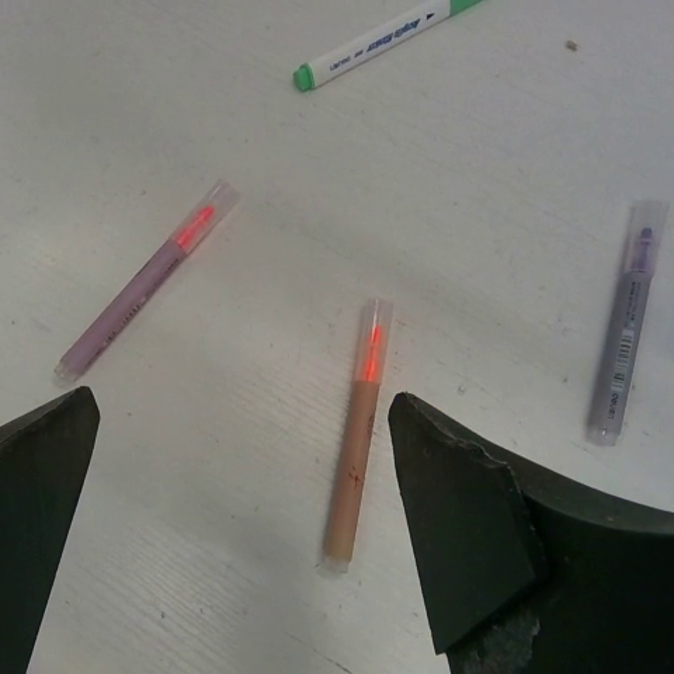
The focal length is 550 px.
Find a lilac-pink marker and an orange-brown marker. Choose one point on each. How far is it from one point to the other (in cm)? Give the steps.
Lilac-pink marker: at (145, 280), depth ≈ 25.5 cm
Orange-brown marker: at (355, 457), depth ≈ 23.5 cm
Gap in the image plane ≈ 12.2 cm
Depth gap = 25.5 - 23.5 = 2.0 cm
Total distance = √(gap in the image plane² + depth gap²) = √(12.2² + 2.0²) = 12.4 cm
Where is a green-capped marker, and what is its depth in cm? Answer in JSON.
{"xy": [377, 34], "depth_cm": 28.3}
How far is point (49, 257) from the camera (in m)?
0.269
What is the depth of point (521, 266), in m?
0.261
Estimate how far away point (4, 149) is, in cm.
28.3
